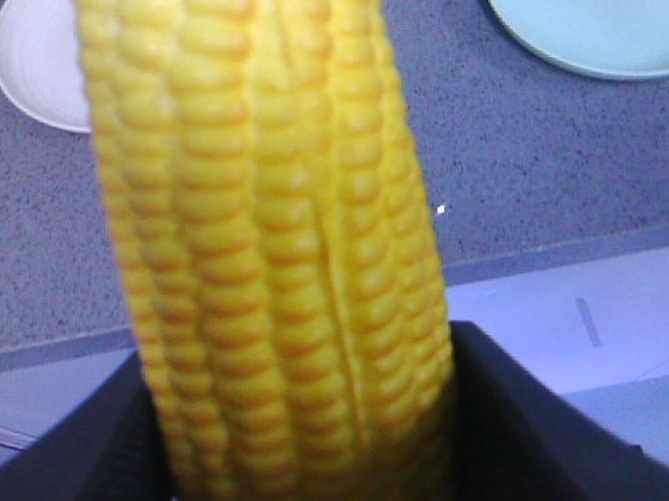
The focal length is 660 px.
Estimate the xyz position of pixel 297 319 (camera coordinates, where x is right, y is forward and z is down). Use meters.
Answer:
(-0.005, 0.087, 0.009)

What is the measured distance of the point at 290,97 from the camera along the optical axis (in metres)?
0.080

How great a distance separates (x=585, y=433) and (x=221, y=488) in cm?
4.9

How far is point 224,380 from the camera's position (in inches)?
3.49

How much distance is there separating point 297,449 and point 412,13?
471mm

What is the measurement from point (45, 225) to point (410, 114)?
0.874 feet

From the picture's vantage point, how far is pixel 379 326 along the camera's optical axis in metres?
0.091

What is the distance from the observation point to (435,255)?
0.101m

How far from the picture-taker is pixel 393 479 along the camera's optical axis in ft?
0.319

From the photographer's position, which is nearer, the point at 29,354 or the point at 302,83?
the point at 302,83

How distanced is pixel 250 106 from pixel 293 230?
16mm

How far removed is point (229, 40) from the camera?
76 millimetres

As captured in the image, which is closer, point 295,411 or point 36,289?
point 295,411

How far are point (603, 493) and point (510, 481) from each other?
0.062 feet

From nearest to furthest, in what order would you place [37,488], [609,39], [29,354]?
[37,488] → [29,354] → [609,39]

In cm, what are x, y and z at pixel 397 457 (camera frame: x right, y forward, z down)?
(0.9, 9.7, 2.9)

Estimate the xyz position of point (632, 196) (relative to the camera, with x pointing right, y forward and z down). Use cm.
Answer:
(19.4, 43.9, -3.6)

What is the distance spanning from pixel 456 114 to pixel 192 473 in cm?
40.8

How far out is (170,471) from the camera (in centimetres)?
10.2

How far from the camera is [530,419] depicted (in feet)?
0.276

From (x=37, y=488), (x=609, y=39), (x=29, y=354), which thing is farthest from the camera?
(x=609, y=39)

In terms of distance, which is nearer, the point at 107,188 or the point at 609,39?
the point at 107,188

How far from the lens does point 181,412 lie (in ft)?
0.303
